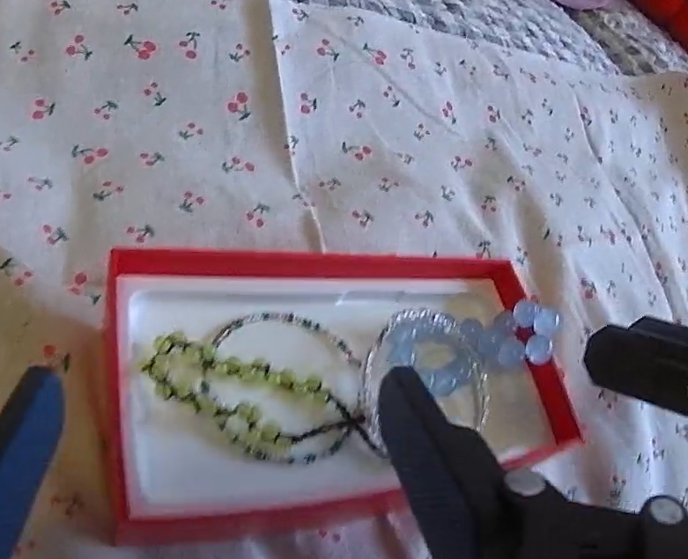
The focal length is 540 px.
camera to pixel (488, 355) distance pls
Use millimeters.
226 millimetres
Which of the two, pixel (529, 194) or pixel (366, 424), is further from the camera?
Pixel (529, 194)
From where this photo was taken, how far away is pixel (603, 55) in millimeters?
557 millimetres
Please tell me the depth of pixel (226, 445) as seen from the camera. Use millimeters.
167 millimetres
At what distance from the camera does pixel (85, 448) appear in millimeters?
174 millimetres
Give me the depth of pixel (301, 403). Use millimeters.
188 millimetres
